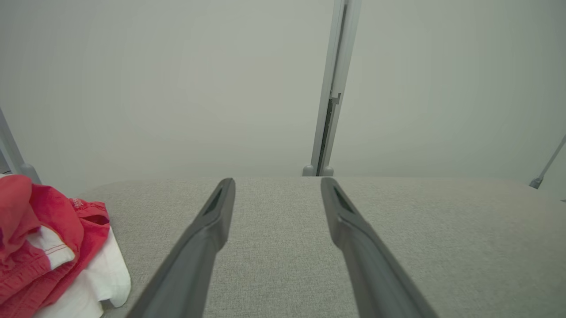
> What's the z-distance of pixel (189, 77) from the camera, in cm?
63.5 centimeters
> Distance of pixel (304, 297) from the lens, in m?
0.225 meters
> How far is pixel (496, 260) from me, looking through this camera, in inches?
11.2 inches
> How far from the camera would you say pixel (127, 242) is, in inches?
10.9 inches
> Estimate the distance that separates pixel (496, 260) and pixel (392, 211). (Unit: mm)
147 millimeters
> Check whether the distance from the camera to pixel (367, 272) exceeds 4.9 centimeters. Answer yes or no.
yes
